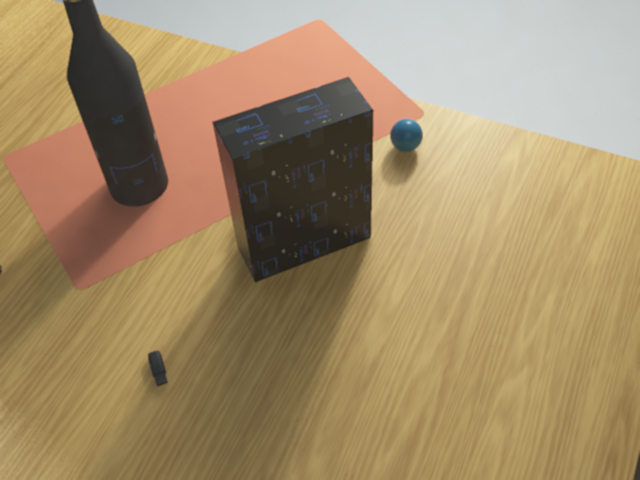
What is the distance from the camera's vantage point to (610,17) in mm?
2610

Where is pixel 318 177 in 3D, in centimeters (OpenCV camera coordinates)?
(-0.2, -6.5, 80.6)

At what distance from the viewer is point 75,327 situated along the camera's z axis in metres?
0.868

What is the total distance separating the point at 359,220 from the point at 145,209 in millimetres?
276

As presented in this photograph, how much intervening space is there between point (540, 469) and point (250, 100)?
620 mm

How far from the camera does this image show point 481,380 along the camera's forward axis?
0.808m

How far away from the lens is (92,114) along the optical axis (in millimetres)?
854

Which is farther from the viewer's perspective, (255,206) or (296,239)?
(296,239)

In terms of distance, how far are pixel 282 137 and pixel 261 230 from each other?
12.4 centimetres

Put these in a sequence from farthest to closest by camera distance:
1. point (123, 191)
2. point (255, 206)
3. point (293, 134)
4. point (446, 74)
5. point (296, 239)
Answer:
point (446, 74)
point (123, 191)
point (296, 239)
point (255, 206)
point (293, 134)

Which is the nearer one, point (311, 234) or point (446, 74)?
point (311, 234)

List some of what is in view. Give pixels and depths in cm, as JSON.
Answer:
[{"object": "box", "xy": [299, 176], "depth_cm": 79.2}]

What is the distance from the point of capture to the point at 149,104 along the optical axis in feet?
3.577

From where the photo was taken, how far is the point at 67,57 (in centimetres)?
116.3

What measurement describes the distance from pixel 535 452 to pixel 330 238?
0.319 meters

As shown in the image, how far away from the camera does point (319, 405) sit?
798 millimetres

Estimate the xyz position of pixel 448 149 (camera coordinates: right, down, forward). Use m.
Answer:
(0.168, -0.118, 1.014)

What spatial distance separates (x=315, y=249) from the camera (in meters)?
0.897
